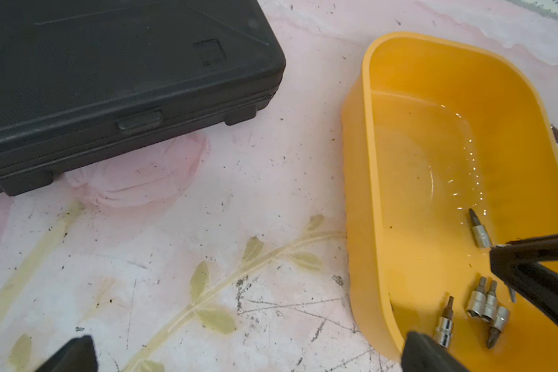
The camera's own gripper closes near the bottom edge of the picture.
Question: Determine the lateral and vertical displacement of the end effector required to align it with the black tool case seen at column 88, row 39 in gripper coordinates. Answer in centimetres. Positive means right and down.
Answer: (-10.3, -6.3)

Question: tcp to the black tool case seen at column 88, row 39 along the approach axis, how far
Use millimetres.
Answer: 162

